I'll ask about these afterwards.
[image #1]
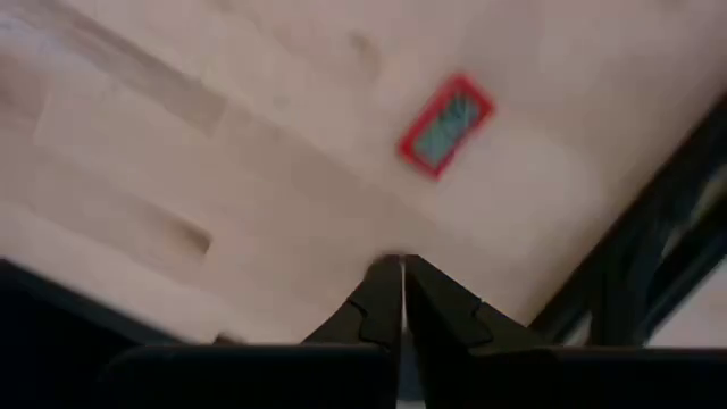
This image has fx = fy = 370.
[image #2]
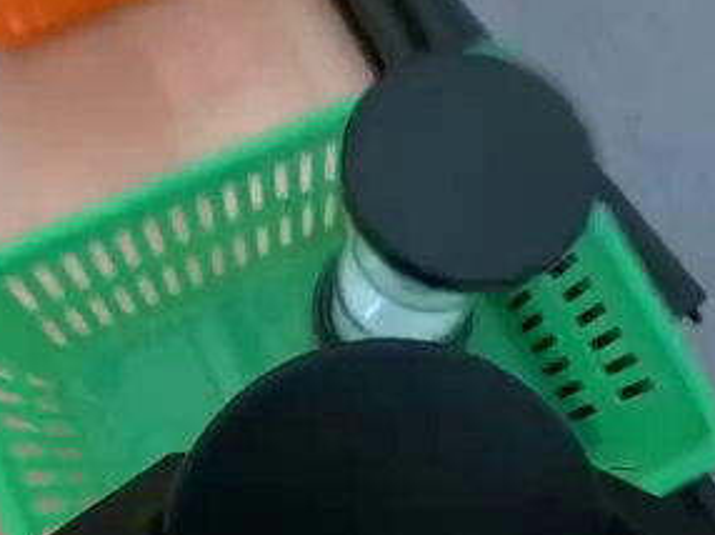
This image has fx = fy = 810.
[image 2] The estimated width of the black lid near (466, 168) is 0.045 metres.
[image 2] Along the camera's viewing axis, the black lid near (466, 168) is 0.139 metres out.
